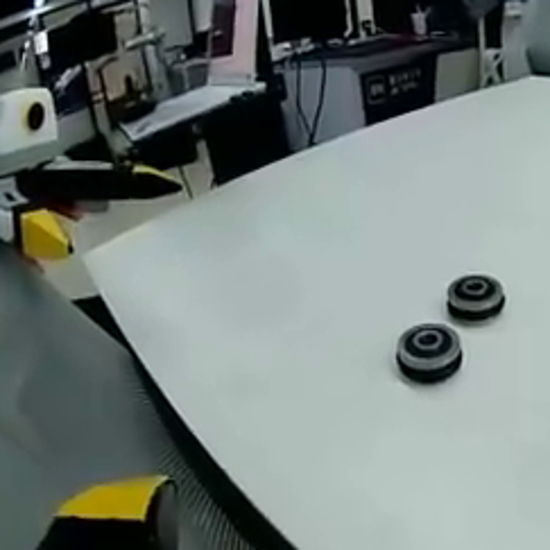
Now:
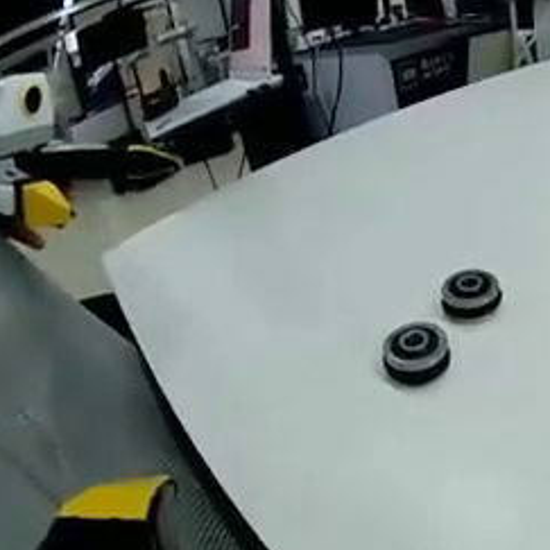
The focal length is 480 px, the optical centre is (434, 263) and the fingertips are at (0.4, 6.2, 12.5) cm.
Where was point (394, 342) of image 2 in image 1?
[408, 341]
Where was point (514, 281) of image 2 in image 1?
[514, 287]
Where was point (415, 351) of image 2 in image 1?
[429, 351]
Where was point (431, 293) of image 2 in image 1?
[434, 297]
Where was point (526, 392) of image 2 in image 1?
[536, 390]
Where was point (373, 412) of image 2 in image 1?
[387, 412]
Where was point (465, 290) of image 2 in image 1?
[470, 294]
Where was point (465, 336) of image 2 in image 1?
[473, 337]
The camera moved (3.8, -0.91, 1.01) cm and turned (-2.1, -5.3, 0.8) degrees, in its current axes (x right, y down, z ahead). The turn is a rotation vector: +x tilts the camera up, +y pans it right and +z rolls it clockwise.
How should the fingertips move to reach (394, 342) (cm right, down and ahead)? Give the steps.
Same point in image 1: (408, 341)
Lens distortion: small
Without the rotation = (408, 341) rotated by (2.1, 5.3, -0.8) degrees = (453, 323)
Shift in x = 453 - 394 = 59 px
Pixels from centre = 453 - 434 = 19 px
Depth = (focal length * move right - pixels from centre * move ahead) / shift = (480 * 3.8 - 19 * 1.01) / 59 = (1824 - 19.19) / 59 = 1804.81 / 59 = 30.6 cm
Right of the camera = (x - centre x) * depth / focal length = (394 - 434) * 30.6 / 480 = -2.5 cm
Down from the camera = (y - centre y) * depth / focal length = (342 - 263) * 30.6 / 480 = 5.0 cm
Offset = (right, down, depth) - fingertips = (-2.5, 5.0, 30.6) - (0.4, 6.2, 12.5) = (-2.9, -1.2, 18.1) cm
Between the fingers? no
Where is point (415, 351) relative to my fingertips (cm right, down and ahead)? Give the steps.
Same point in image 1: (429, 351)
Lens distortion: small
Without the rotation = (429, 351) rotated by (2.1, 5.3, -0.8) degrees = (474, 333)
Shift in x = 474 - 415 = 59 px
Pixels from centre = 474 - 434 = 40 px
Depth = (focal length * move right - pixels from centre * move ahead) / shift = (480 * 3.8 - 40 * 1.01) / 59 = (1824 - 40.4) / 59 = 1783.6 / 59 = 30.2 cm
Right of the camera = (x - centre x) * depth / focal length = (415 - 434) * 30.2 / 480 = -1.2 cm
Down from the camera = (y - centre y) * depth / focal length = (351 - 263) * 30.2 / 480 = 5.5 cm
Offset = (right, down, depth) - fingertips = (-1.2, 5.5, 30.2) - (0.4, 6.2, 12.5) = (-1.6, -0.7, 17.7) cm
Between the fingers? no
